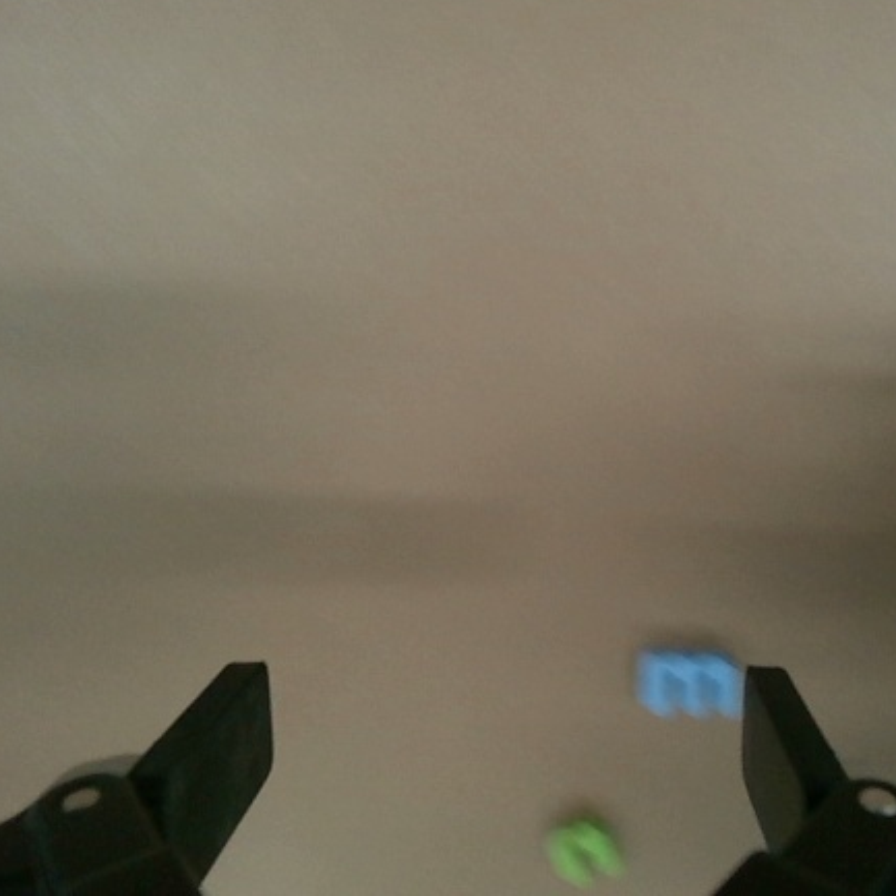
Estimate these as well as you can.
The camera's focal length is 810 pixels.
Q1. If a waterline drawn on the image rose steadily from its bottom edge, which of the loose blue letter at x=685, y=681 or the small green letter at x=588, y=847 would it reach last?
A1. the loose blue letter

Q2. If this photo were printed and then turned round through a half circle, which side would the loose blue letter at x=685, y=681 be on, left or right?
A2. left

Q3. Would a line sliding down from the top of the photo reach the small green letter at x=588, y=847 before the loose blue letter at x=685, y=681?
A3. no

